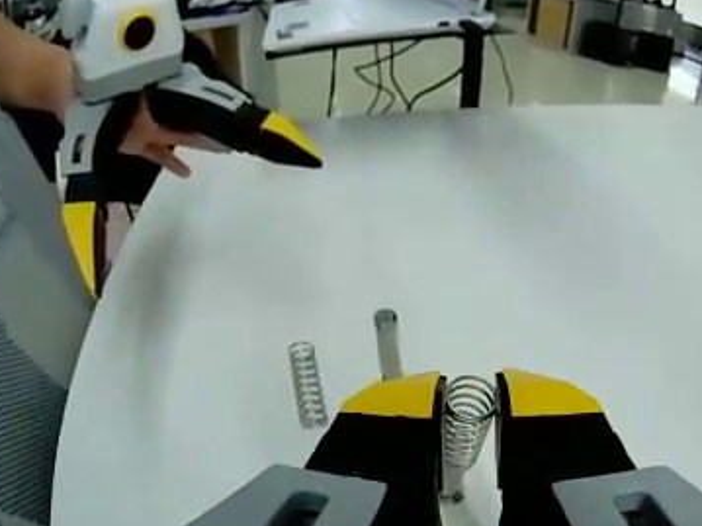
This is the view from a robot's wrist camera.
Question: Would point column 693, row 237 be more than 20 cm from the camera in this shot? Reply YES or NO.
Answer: YES

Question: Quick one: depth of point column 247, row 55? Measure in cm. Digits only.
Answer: 197.3

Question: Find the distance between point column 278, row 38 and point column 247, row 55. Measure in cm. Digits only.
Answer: 185.7

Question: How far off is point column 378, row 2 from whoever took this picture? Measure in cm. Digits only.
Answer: 50.3

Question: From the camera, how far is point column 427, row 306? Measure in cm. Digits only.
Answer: 28.3

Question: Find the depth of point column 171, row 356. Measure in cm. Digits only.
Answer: 26.2

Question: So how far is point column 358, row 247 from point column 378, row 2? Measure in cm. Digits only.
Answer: 38.7

